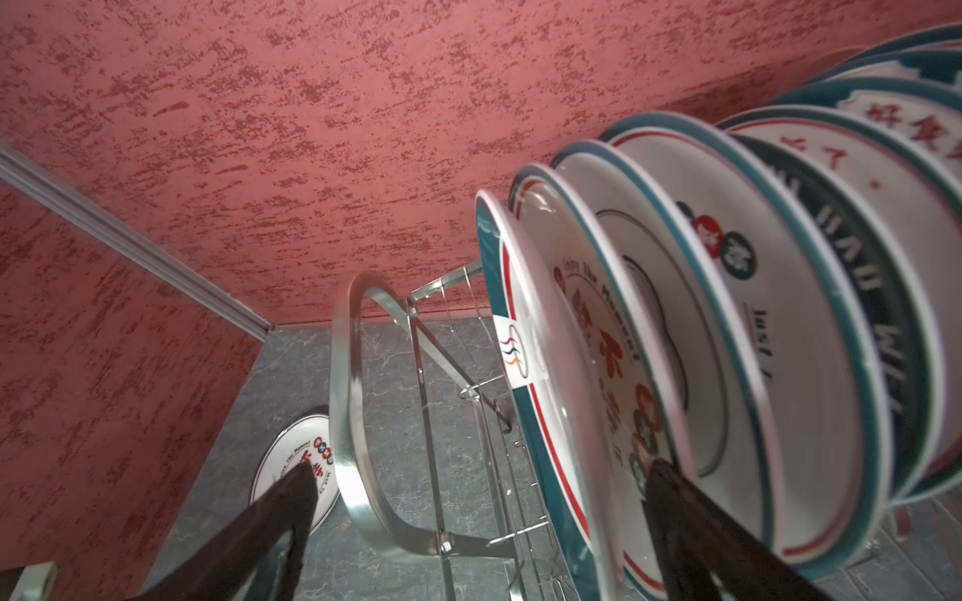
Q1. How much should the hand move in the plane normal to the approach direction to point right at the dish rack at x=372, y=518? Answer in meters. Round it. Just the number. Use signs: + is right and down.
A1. [-0.05, 0.06]

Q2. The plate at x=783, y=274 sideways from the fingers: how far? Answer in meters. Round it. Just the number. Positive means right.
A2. 0.10

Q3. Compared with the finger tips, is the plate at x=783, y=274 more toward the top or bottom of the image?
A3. top

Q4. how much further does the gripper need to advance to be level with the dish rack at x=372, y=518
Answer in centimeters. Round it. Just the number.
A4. 3

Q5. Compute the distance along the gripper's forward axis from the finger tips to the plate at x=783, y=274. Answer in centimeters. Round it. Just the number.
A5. 4

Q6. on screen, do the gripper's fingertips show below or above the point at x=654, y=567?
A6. above

